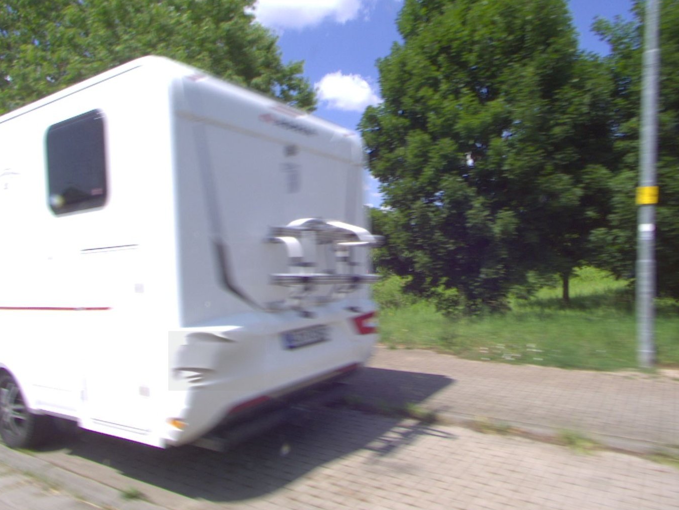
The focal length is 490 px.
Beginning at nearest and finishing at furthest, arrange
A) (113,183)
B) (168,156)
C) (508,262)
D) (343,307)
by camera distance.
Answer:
1. (168,156)
2. (113,183)
3. (343,307)
4. (508,262)

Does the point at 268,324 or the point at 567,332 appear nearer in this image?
the point at 268,324

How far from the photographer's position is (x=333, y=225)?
3856 mm

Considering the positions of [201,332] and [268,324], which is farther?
[268,324]

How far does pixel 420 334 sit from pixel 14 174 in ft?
20.0

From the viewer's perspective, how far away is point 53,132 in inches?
148

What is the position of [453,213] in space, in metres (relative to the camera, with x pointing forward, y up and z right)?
(11.72, 0.96, 2.75)

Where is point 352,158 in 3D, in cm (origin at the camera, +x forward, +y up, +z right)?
(461, 86, 12)

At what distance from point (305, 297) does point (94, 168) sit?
5.45ft

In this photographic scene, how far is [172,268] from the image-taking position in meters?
2.98

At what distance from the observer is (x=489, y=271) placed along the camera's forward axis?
11.5 m

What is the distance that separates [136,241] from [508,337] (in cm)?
530

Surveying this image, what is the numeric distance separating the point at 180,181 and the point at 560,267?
10830 millimetres

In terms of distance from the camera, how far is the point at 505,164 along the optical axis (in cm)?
1083

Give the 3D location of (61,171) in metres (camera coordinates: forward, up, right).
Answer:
(3.77, 0.59, -2.06)

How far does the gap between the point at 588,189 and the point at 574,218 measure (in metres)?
0.72

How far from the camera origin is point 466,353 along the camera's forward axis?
278 inches

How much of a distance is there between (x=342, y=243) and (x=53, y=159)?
87.0 inches

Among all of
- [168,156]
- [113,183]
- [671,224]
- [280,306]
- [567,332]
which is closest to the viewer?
[168,156]

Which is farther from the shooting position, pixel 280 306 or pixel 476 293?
pixel 476 293

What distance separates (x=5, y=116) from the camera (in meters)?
4.08

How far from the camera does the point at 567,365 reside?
6.11 m

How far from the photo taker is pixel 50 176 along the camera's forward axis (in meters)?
3.74
